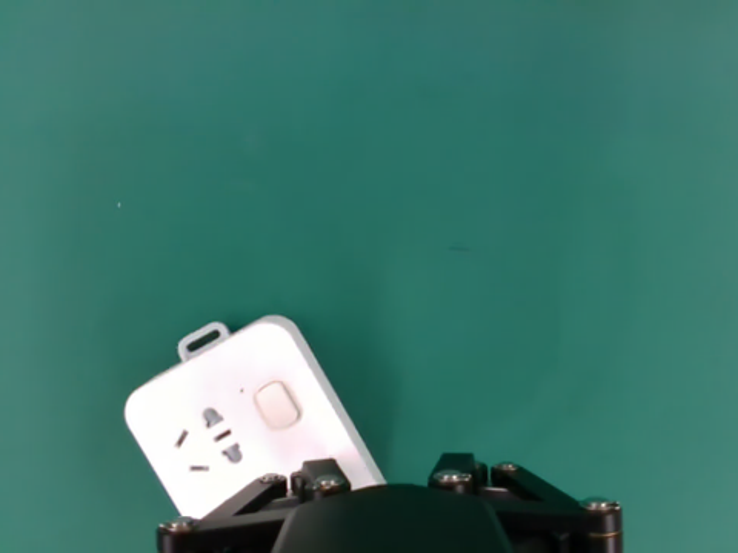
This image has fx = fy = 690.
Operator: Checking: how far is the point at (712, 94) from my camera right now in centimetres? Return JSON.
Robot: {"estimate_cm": 29.6}
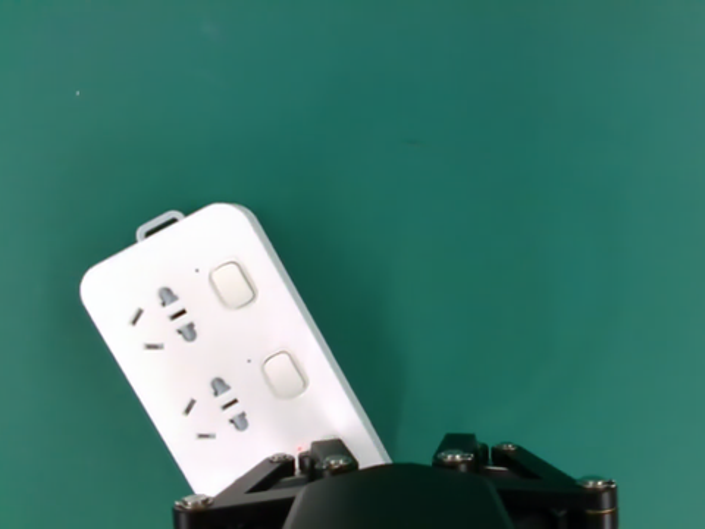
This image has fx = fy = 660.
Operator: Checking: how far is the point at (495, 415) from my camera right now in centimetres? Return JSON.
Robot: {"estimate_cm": 30.4}
